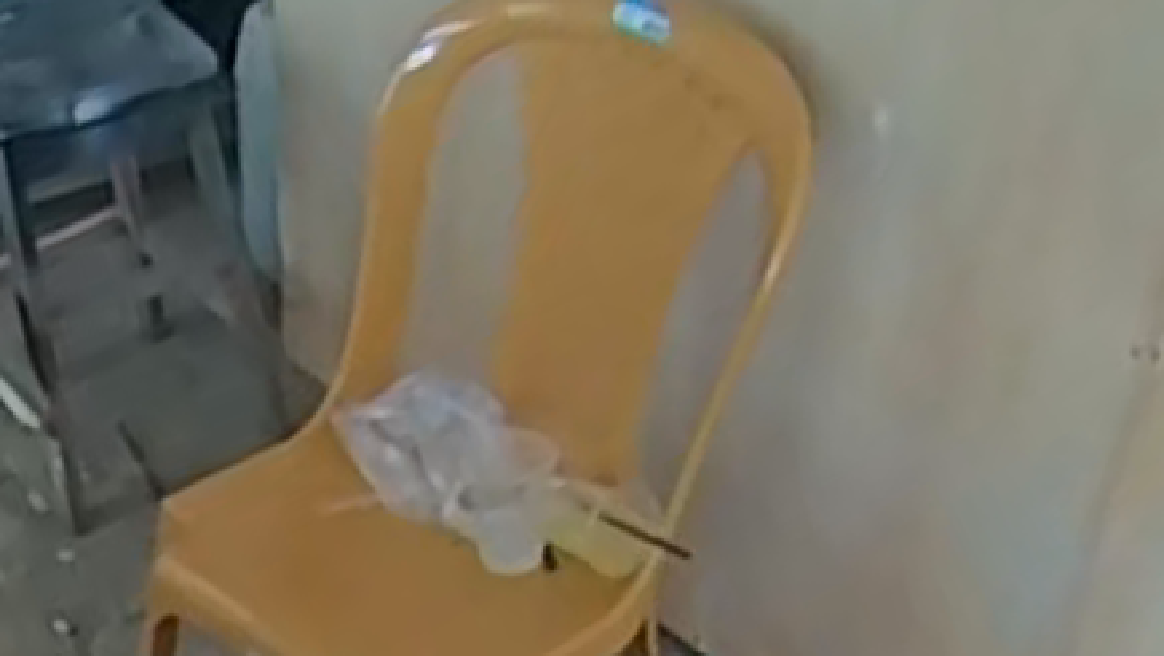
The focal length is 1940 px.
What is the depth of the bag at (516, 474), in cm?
176.5
